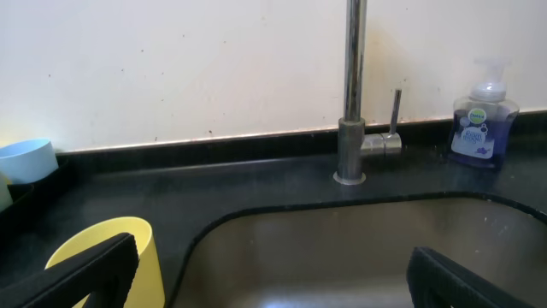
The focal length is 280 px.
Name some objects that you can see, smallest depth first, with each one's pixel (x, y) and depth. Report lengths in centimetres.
metal sink: [358, 256], 34.1 cm
silver faucet: [353, 144], 39.2 cm
soap dispenser bottle: [484, 118], 40.6 cm
black tray: [31, 201], 41.5 cm
light blue cup: [30, 161], 44.1 cm

